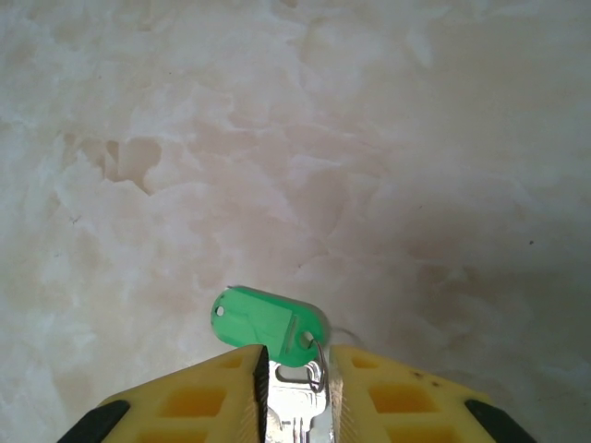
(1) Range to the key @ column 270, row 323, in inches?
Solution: 5.5
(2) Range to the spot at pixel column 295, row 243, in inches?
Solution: 5.6
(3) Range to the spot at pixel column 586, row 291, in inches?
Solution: 4.2
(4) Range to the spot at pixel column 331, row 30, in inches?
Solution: 6.1
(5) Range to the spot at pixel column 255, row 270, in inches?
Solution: 5.8
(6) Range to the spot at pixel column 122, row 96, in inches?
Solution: 7.7
